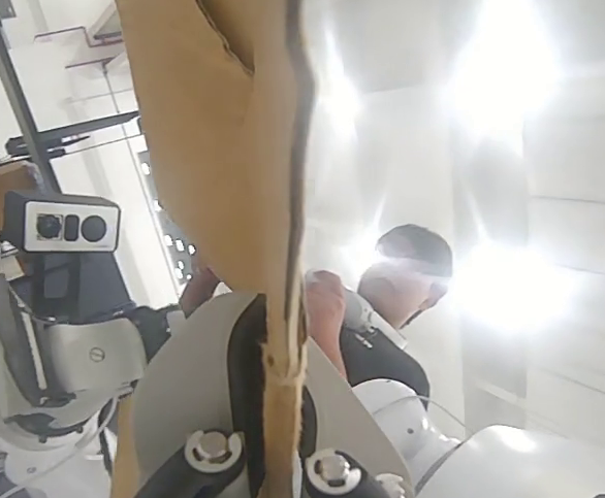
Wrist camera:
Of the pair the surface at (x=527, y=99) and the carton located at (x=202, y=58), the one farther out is the surface at (x=527, y=99).
